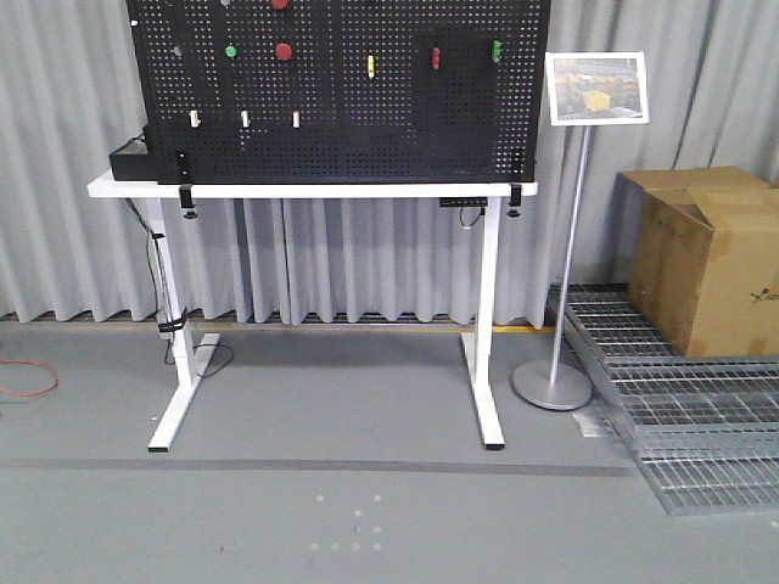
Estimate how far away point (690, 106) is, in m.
2.28
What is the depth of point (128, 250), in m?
2.46
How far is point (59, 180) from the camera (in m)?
2.42
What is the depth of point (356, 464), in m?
1.86
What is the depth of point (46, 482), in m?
1.76
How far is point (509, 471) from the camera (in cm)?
182.8
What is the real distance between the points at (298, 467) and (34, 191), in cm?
152.2
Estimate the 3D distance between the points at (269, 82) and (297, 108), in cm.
9.1
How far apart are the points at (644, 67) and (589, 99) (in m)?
0.68
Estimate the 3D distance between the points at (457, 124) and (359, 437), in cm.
102.9
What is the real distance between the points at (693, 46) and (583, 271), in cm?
95.9
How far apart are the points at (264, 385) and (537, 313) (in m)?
1.13
